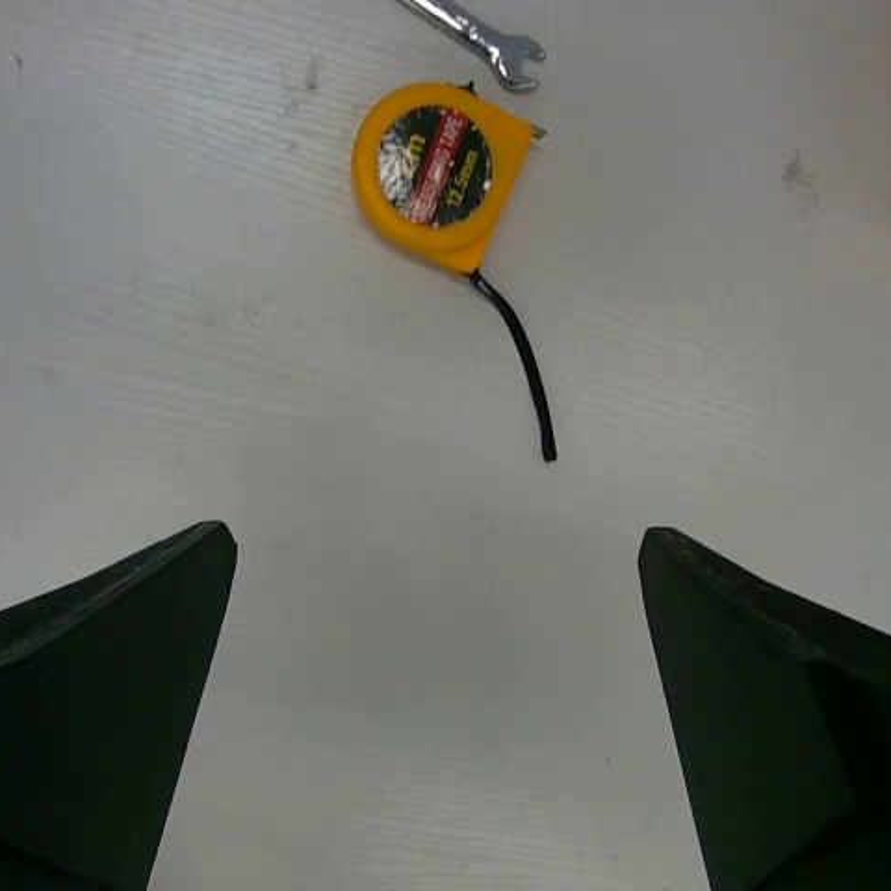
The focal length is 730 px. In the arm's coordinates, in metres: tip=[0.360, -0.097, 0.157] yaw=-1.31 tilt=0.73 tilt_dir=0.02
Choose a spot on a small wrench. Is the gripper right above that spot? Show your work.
Small wrench: pixel (470, 28)
Spot straight below the gripper: (377, 437)
Offset right in the image ≈ 0.035 m
Offset up in the image ≈ 0.148 m
Image right, in the arm's axes = (cos(yaw), sin(yaw)) = (cos(-1.31), sin(-1.31)) = (0.258, -0.966)
Image up, in the arm's axes = (-sin(yaw), cos(yaw)) = (0.966, 0.258)
Move = offset right * image right + offset up * image up = 0.035 * (0.258, -0.966) + 0.148 * (0.966, 0.258) = (0.152, 0.004) m
Target = tip + move = (0.360, -0.097) + (0.152, 0.004) = (0.512, -0.093) m
Distance to move = sqrt(0.152^2 + 0.004^2) = 0.152 m
Lined up (within 0.02 m)? 0.152 >= 0.02, so no
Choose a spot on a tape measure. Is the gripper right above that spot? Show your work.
Tape measure: pixel (442, 171)
Spot straight below the gripper: (377, 437)
Offset right in the image ≈ 0.022 m
Offset up in the image ≈ 0.094 m
Image right, in the arm's axes = (cos(yaw), sin(yaw)) = (cos(-1.31), sin(-1.31)) = (0.258, -0.966)
Image up, in the arm's axes = (-sin(yaw), cos(yaw)) = (0.966, 0.258)
Move = offset right * image right + offset up * image up = 0.022 * (0.258, -0.966) + 0.094 * (0.966, 0.258) = (0.096, 0.003) m
Target = tip + move = (0.360, -0.097) + (0.096, 0.003) = (0.456, -0.094) m
Distance to move = sqrt(0.096^2 + 0.003^2) = 0.096 m
Lined up (within 0.02 m)? 0.096 >= 0.02, so no
